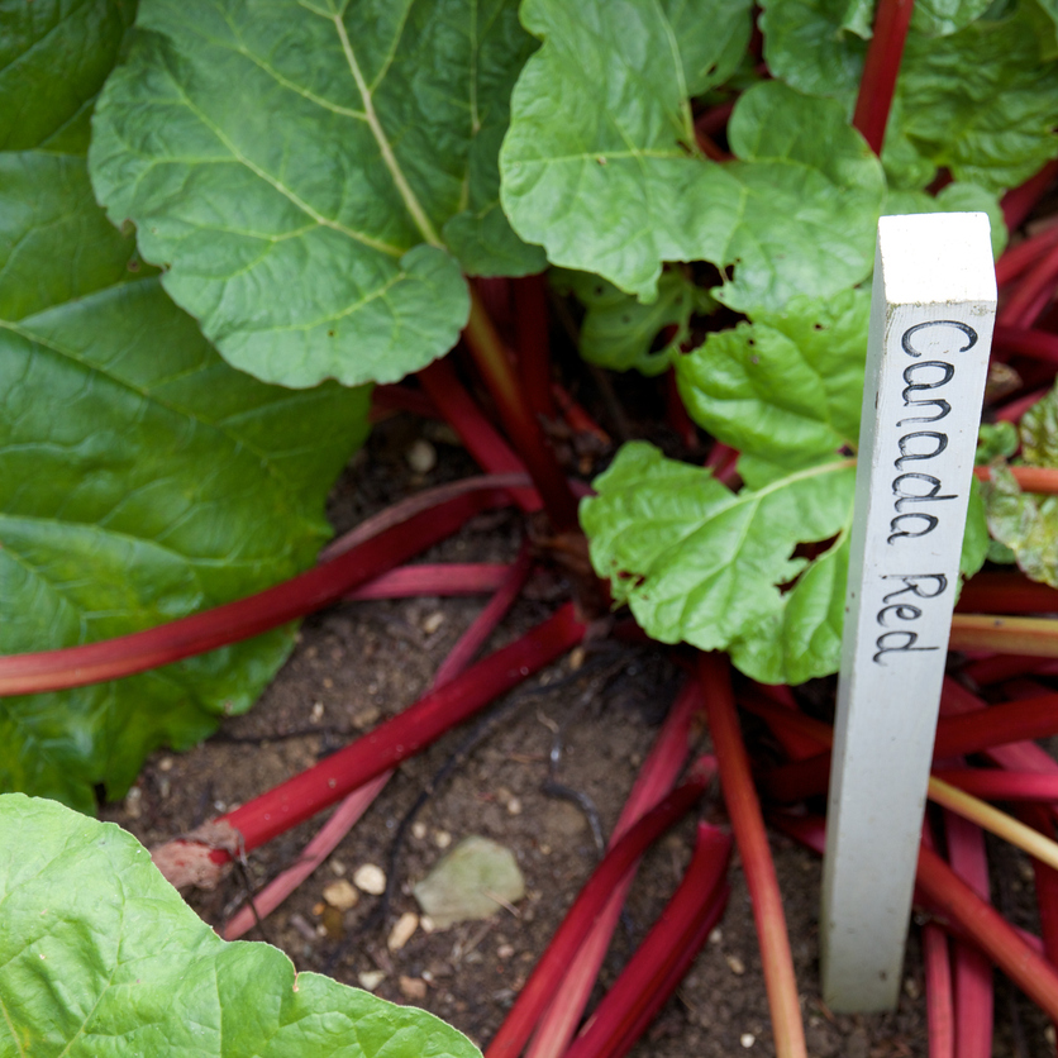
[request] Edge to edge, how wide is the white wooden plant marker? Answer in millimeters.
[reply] 37
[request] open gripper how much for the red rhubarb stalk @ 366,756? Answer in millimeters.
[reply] 21
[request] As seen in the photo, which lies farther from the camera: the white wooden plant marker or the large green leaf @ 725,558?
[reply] large green leaf
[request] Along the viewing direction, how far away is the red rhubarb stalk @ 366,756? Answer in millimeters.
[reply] 911
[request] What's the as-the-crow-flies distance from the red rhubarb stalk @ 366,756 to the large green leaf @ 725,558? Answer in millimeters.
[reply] 238
